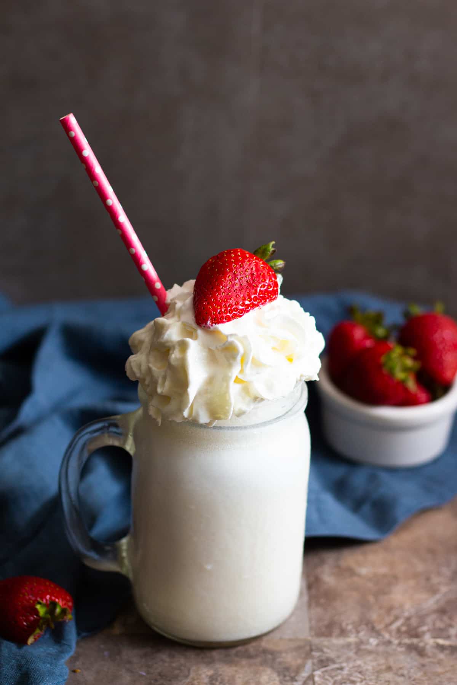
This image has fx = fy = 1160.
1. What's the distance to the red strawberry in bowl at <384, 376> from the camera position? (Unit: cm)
I'd say 66.5 centimetres.
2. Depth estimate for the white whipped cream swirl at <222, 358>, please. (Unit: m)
0.478 metres, roughly.
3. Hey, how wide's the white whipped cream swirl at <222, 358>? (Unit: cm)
My estimate is 8.2 centimetres.
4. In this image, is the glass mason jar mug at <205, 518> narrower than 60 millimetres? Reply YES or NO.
NO
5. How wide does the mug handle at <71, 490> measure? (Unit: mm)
Looks like 38 millimetres.
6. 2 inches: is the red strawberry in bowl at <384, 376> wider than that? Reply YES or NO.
NO
